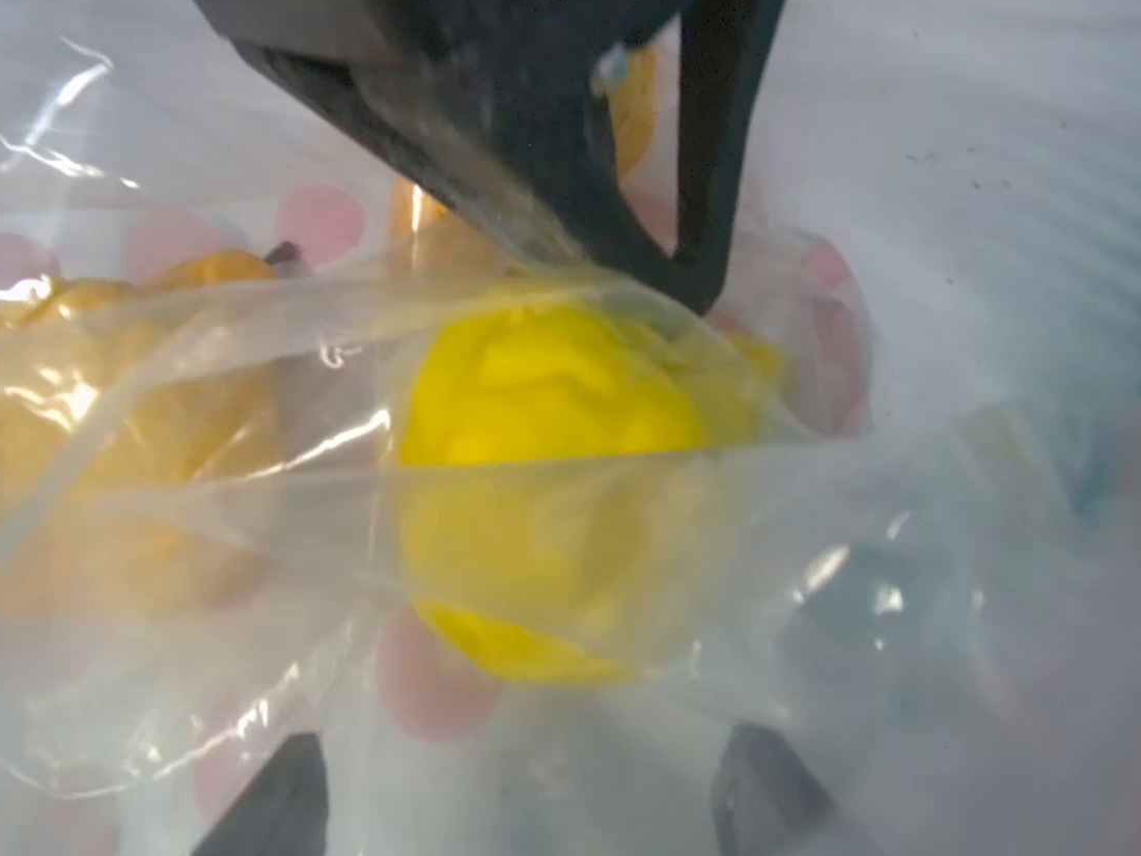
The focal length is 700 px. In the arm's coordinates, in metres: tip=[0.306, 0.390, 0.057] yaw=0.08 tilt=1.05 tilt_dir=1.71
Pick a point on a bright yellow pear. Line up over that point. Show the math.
Bright yellow pear: pixel (543, 454)
Spot straight below the gripper: (547, 795)
Offset right in the image ≈ 0.003 m
Offset up in the image ≈ 0.039 m
Image right, in the arm's axes = (cos(yaw), sin(yaw)) = (cos(0.08), sin(0.08)) = (0.997, 0.080)
Image up, in the arm's axes = (-sin(yaw), cos(yaw)) = (-0.080, 0.997)
Move = offset right · image right + offset up · image up = 0.003 · (0.997, 0.080) + 0.039 · (-0.080, 0.997) = (0.000, 0.039) m
Target = tip + move = (0.306, 0.390) + (0.000, 0.039) = (0.306, 0.429) m
Length of the move = √(0.000² + 0.039²) = 0.039 m
Lined up already (within 0.02 m)? 0.039 ≥ 0.02, so no
